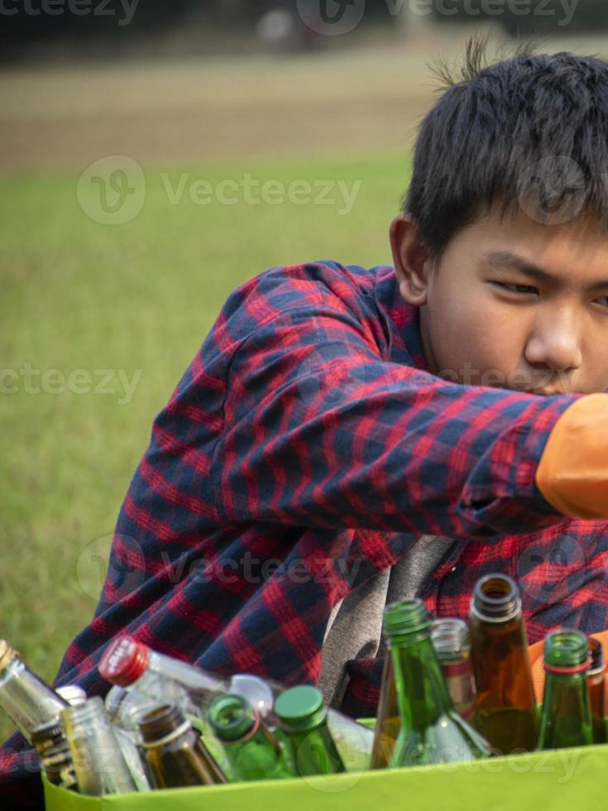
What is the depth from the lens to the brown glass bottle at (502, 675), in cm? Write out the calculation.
Edge pixels: (496, 574), (507, 754)
True size across the line of sight ≈ 10.9 cm
Apparent size = √((507 − 496)² + (754 − 574)²) = 180 px
Focal length ≈ 5820 px
Distance = focal length × true size ÷ apparent size = 5820 × 10.9 ÷ 180 = 352.4 cm
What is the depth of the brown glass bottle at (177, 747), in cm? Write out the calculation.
Edge pixels: (147, 774), (225, 775)
True size across the line of sight ≈ 4.6 cm
Apparent size = √((225 − 147)² + (775 − 774)²) = 78 px
Distance = focal length × true size ÷ apparent size = 5820 × 4.6 ÷ 78 = 343.2 cm
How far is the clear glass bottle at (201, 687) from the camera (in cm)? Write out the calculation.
Edge pixels: (103, 654), (371, 747)
True size across the line of sight ≈ 17.2 cm
Apparent size = √((371 − 103)² + (747 − 654)²) = 284 px
Distance = focal length × true size ÷ apparent size = 5820 × 17.2 ÷ 284 = 352.5 cm
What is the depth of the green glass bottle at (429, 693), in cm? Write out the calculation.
Edge pixels: (420, 601), (427, 765)
True size across the line of sight ≈ 9.8 cm
Apparent size = √((427 − 420)² + (765 − 601)²) = 164 px
Distance = focal length × true size ÷ apparent size = 5820 × 9.8 ÷ 164 = 347.8 cm
